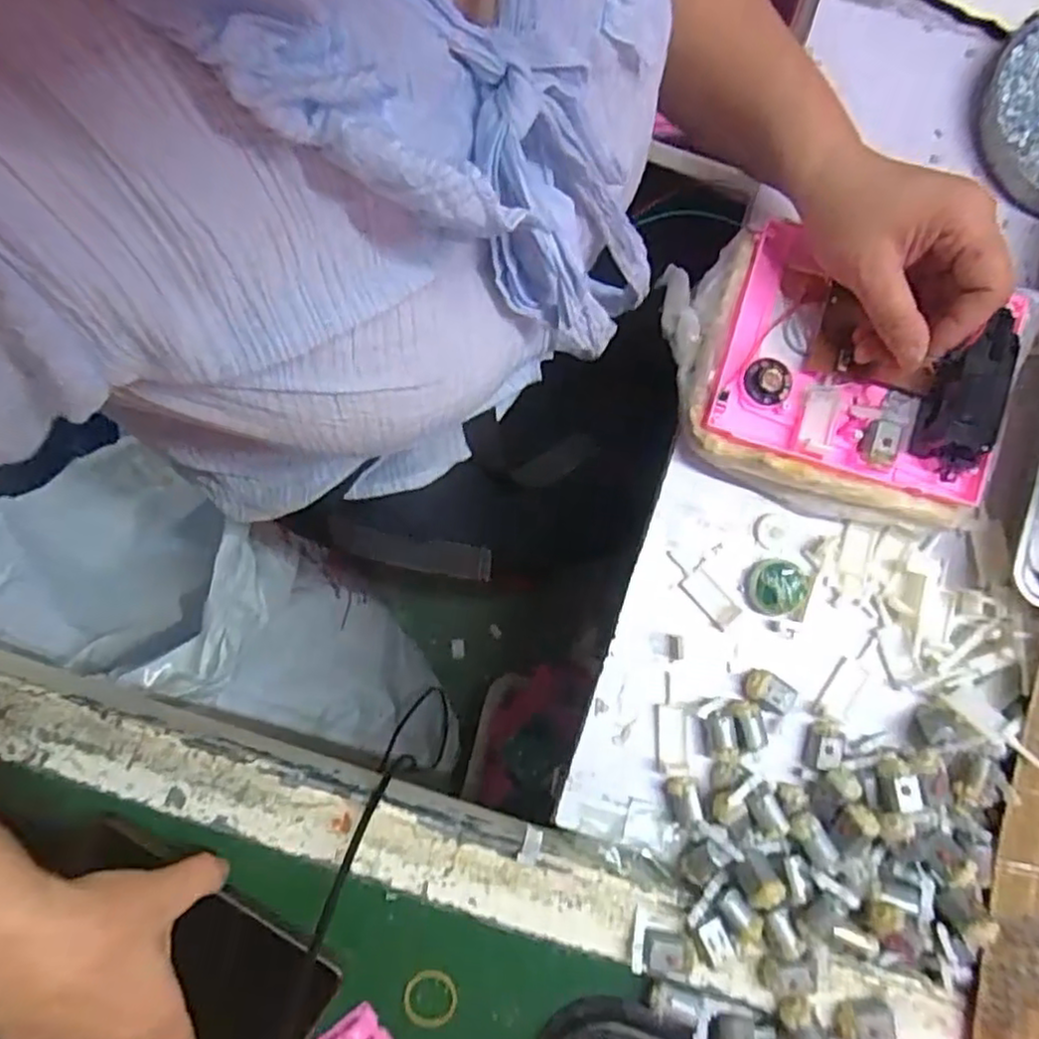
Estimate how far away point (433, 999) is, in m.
0.395
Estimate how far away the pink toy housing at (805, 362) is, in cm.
39.8
